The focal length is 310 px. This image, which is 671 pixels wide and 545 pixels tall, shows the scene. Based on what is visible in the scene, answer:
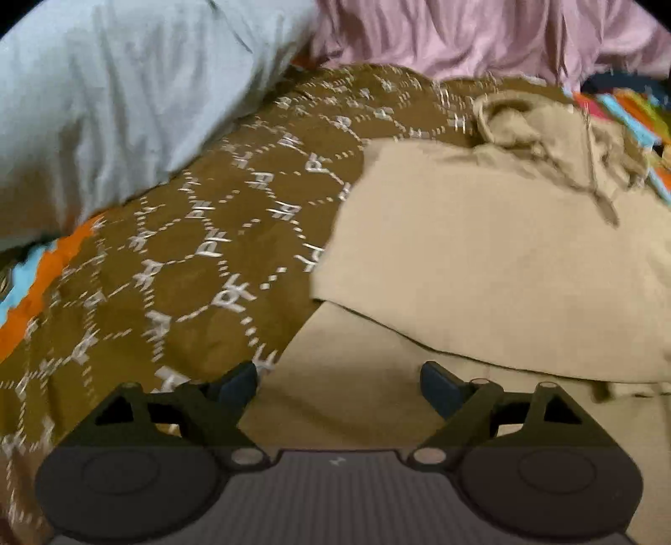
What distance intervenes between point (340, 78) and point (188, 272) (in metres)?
0.58

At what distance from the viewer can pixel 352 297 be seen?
19.4 centimetres

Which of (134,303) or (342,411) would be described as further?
(134,303)

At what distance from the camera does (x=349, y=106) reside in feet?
1.47

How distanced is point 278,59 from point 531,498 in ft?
2.07

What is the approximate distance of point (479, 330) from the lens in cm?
17.8

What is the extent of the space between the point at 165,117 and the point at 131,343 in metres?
0.33

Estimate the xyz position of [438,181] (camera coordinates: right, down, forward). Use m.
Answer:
(0.098, -0.109, 0.285)

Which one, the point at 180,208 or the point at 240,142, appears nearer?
the point at 180,208

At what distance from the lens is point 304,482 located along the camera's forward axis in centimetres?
5.1

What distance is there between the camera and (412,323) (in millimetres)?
183

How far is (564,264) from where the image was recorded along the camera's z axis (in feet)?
0.69

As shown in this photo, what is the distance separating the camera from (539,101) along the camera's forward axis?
0.29 meters

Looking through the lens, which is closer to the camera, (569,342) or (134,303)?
(569,342)

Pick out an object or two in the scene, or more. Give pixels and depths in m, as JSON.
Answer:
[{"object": "pale blue-grey pillow", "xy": [126, 83], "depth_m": 0.271}]

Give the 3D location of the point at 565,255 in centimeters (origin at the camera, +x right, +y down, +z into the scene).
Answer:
(19.4, -3.1, 21.5)

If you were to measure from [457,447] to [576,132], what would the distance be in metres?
0.41

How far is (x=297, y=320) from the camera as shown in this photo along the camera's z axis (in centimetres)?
20.3
